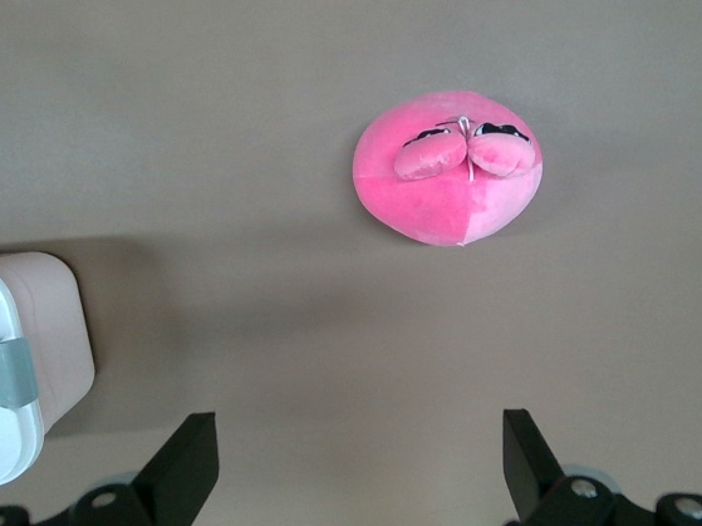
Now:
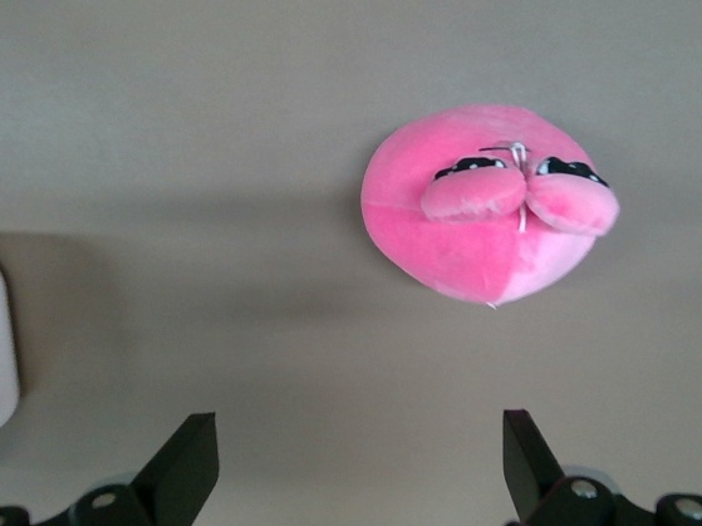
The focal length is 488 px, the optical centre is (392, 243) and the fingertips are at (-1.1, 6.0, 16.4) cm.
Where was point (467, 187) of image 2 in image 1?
[423, 148]
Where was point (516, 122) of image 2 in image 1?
[463, 102]
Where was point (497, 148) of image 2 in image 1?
[449, 122]
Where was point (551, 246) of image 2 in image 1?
[496, 190]
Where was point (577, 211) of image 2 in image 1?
[504, 157]
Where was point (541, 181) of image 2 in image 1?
[477, 140]
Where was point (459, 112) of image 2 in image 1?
[419, 99]
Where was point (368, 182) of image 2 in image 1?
[357, 161]
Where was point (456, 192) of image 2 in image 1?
[415, 153]
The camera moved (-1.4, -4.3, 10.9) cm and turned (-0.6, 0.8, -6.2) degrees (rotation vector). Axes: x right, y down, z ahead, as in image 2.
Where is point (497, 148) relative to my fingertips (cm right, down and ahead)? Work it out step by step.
Same point in image 1: (449, 122)
Lens distortion: small
With the camera's turn undone = (449, 122) rotated by (0.6, -0.8, 6.2) degrees = (455, 123)
Disparity in x = 455 − 497 = -42 px
Pixels from centre = 455 − 392 = 63 px
Depth = (focal length × move right − pixels from centre × move ahead) ÷ disparity = (488 × (-1.4) − 63 × 10.9) ÷ (-42) = (-683.2 − 686.7) ÷ (-42) = -1369.9 ÷ (-42) = 32.6 cm
Right of the camera = (x − centre x) × depth ÷ focal length = (497 − 392) × 32.6 ÷ 488 = 7.0 cm
Down from the camera = (y − centre y) × depth ÷ focal length = (148 − 243) × 32.6 ÷ 488 = -6.3 cm
From the fingertips = (right, down, depth) − fingertips = (7.0, -6.3, 32.6) − (-1.1, 6.0, 16.4) = (8.1, -12.3, 16.2) cm
Between the fingers? no
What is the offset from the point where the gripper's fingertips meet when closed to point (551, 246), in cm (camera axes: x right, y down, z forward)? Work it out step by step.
Same point in image 1: (496, 190)
Lens distortion: small
With the camera's turn undone = (496, 190) rotated by (0.6, -0.8, 6.2) degrees = (494, 196)
Disparity in x = 494 − 551 = -57 px
Pixels from centre = 494 − 392 = 102 px
Depth = (focal length × move right − pixels from centre × move ahead) ÷ disparity = (488 × (-1.4) − 102 × 10.9) ÷ (-57) = (-683.2 − 1111.8) ÷ (-57) = -1795 ÷ (-57) = 31.5 cm
Right of the camera = (x − centre x) × depth ÷ focal length = (551 − 392) × 31.5 ÷ 488 = 10.3 cm
Down from the camera = (y − centre y) × depth ÷ focal length = (246 − 243) × 31.5 ÷ 488 = 0.2 cm
From the fingertips = (right, down, depth) − fingertips = (10.3, 0.2, 31.5) − (-1.1, 6.0, 16.4) = (11.4, -5.8, 15.1) cm
Between the fingers? no
